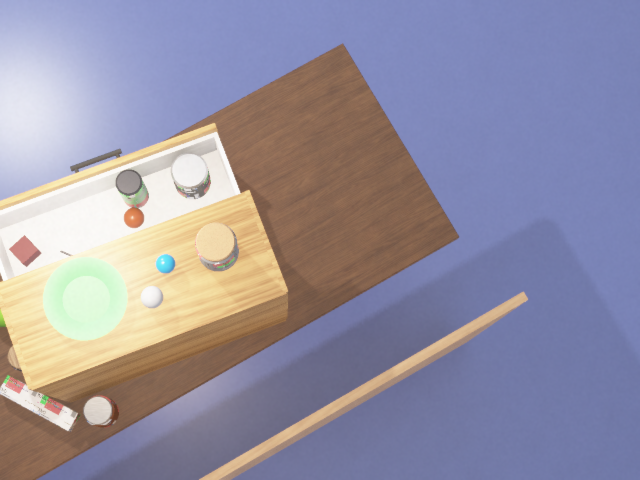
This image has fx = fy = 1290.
Prompt: The surface at (190, 180) closer than 1.2 meters to the lens?
[A] Yes [B] No
Response: [B] No

Prompt: Can you tell me which is farther away, the ball seen at (152, 297) or the surface at (64, 419)?
[A] the surface at (64, 419) [B] the ball seen at (152, 297)
Response: [A] the surface at (64, 419)

Prompt: How far does the camera sit from the cube seen at (25, 251)?
[A] 2.6 meters [B] 1.0 meters [C] 0.6 meters [D] 1.6 meters
Response: [A] 2.6 meters

Prompt: I want to know how far the can seen at (190, 175) is from the camera.
[A] 4.8 meters [B] 1.4 meters [C] 2.5 meters [D] 0.7 meters
Response: [C] 2.5 meters

Prompt: how far away is the surface at (28, 49) from the camera in this shot
[A] 1.9 meters [B] 3.7 meters
Response: [B] 3.7 meters

